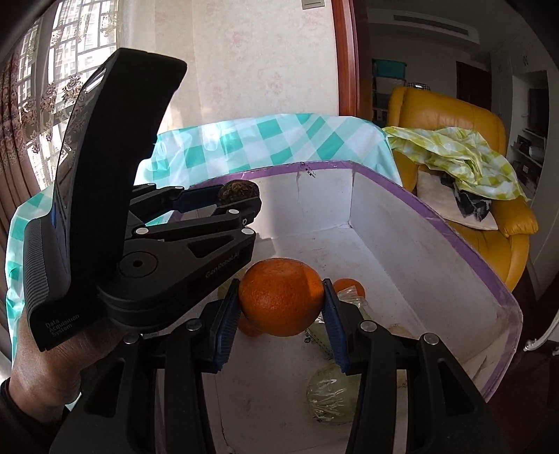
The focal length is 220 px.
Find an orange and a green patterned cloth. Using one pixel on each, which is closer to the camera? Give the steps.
Orange: pixel (280, 292), depth ≈ 9.5 cm
Green patterned cloth: pixel (453, 152), depth ≈ 69.4 cm
Comparison: 9.5 < 69.4
Answer: orange
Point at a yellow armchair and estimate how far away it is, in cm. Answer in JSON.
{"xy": [423, 112], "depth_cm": 89.2}
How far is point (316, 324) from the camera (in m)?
0.18
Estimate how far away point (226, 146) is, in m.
0.55
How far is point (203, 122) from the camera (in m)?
1.05
